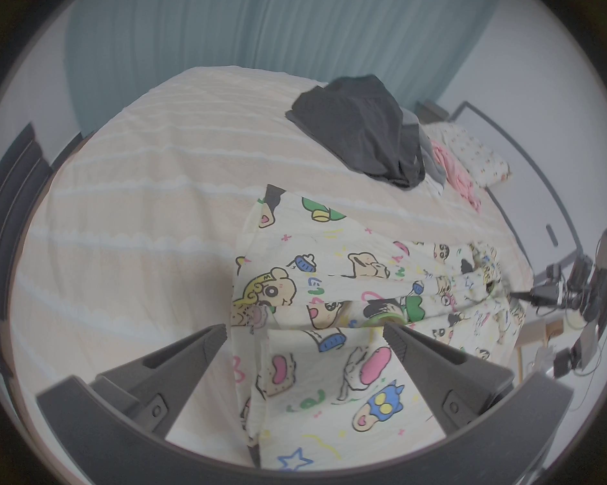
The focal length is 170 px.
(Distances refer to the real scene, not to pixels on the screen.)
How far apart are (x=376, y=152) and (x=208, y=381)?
353 millimetres

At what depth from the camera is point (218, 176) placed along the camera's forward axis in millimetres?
182

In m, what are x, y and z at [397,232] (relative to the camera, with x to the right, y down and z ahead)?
(0.133, -0.015, 0.218)

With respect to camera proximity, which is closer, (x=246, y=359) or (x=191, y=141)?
(x=246, y=359)

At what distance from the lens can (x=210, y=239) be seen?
0.142 metres

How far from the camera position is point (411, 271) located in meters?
0.150

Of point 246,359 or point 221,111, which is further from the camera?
point 221,111

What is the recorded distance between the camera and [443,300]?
0.155m

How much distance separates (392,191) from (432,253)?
0.422 ft

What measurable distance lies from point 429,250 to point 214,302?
27.4 cm

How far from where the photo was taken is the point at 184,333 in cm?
9.9

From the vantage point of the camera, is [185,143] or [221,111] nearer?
[185,143]

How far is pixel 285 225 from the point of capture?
0.459ft

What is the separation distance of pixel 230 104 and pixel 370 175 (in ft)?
1.157

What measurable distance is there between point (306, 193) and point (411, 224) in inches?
6.93

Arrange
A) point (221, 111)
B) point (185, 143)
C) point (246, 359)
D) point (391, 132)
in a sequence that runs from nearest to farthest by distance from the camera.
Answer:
1. point (246, 359)
2. point (185, 143)
3. point (391, 132)
4. point (221, 111)

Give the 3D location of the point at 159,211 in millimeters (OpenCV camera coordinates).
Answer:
(-149, -32, 140)

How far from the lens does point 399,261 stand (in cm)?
15.0

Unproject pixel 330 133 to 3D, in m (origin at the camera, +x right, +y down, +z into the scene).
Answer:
(0.047, -0.194, 0.265)

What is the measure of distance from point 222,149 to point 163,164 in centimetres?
8.6

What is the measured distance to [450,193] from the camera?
1.301 feet

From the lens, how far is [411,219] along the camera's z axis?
24.8 centimetres

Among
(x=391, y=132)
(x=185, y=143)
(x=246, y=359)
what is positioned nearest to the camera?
(x=246, y=359)
